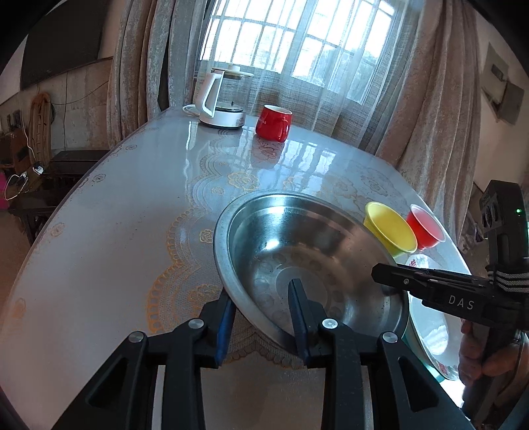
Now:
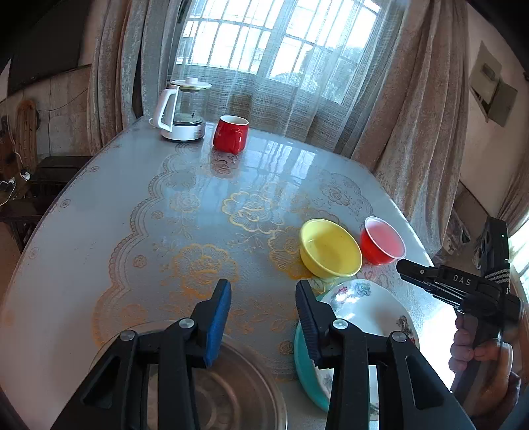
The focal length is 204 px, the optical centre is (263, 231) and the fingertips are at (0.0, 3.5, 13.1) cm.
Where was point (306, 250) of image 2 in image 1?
[376, 227]
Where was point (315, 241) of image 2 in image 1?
[380, 221]
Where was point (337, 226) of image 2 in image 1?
[391, 210]
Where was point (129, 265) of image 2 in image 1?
[193, 241]
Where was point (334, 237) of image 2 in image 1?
[393, 219]
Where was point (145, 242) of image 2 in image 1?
[209, 217]
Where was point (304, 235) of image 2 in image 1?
[370, 214]
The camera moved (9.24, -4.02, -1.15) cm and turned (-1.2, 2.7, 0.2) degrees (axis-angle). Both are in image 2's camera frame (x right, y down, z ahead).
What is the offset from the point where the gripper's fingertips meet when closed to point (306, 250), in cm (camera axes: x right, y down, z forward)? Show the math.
In image 1: (376, 227)
Lens distortion: too large to triangulate
Depth by eye ≈ 28.7 cm
Right of the camera = (x − centre x) × depth / focal length = (306 − 263) × 28.7 / 204 = 6.0 cm
Down from the camera = (y − centre y) × depth / focal length = (250 − 231) × 28.7 / 204 = 2.7 cm
From the fingertips = (right, down, depth) − fingertips = (6.0, 2.7, 28.7) − (0.0, 3.5, 13.1) = (6.0, -0.8, 15.6) cm
Between the fingers? no
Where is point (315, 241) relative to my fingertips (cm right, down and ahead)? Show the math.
In image 1: (380, 221)
Lens distortion: too large to triangulate
Depth by eye ≈ 35.9 cm
Right of the camera ≈ 9.5 cm
Down from the camera ≈ 2.0 cm
From the fingertips = (right, down, depth) − fingertips = (9.5, 2.0, 35.9) − (0.0, 3.5, 13.1) = (9.5, -1.5, 22.8) cm
Between the fingers? no
